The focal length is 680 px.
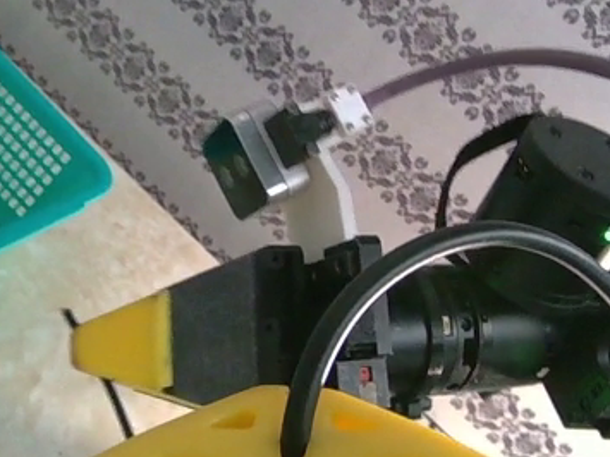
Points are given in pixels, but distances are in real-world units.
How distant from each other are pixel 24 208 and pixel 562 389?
1.595ft

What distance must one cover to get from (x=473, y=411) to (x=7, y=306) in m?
0.552

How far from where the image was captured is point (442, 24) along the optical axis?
68.6 cm

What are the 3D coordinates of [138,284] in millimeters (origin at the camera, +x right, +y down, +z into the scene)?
(-167, 55, 680)

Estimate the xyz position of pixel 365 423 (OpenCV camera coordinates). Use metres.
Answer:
(0.007, 0.023, 0.082)

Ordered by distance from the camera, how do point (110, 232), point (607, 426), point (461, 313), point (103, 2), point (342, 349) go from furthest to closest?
1. point (103, 2)
2. point (110, 232)
3. point (607, 426)
4. point (461, 313)
5. point (342, 349)

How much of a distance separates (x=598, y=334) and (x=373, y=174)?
0.498 m

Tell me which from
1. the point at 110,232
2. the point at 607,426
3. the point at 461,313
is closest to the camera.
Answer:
the point at 461,313

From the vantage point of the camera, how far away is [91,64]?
0.828 meters

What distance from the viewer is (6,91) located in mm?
590

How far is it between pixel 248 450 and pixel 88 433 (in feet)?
1.657

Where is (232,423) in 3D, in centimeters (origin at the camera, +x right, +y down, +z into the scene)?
(-0.9, 2.3, 8.3)

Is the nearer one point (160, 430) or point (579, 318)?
point (160, 430)

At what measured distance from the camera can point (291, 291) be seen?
0.256m

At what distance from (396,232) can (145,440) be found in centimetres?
71.9

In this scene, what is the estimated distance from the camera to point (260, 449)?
2.98 inches

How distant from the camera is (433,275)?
268 mm

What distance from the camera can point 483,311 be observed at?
0.883 feet

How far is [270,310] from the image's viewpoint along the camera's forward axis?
249 millimetres

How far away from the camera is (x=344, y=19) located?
0.715 m

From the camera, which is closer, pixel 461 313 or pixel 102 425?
pixel 461 313

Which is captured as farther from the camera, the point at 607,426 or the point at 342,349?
the point at 607,426

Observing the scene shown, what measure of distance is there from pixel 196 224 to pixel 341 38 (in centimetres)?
30.1
